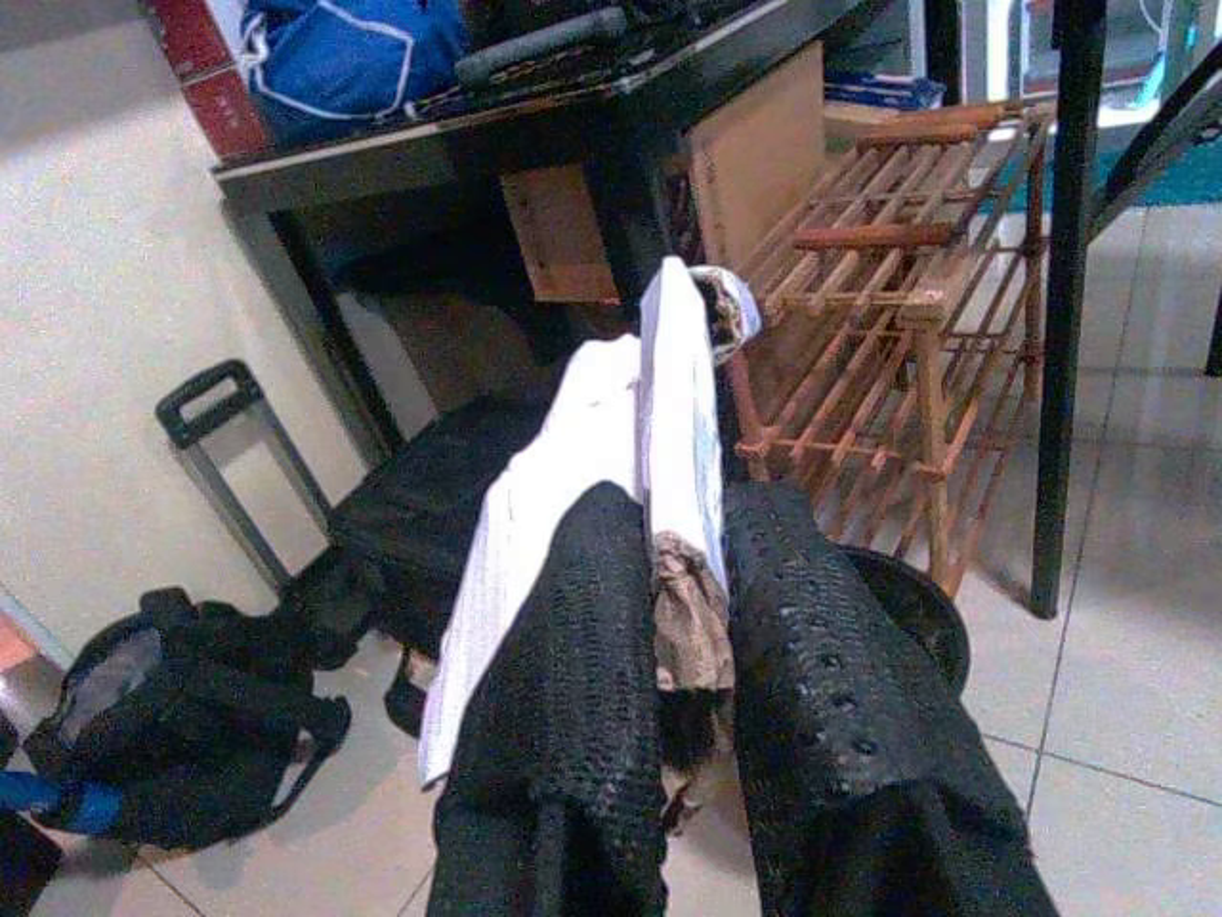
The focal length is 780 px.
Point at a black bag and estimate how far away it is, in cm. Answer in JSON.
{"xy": [188, 705], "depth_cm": 88.8}
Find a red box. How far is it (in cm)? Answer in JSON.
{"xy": [222, 106], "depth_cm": 109.7}
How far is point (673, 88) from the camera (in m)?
0.780
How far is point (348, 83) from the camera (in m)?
0.944
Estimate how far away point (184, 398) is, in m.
1.097
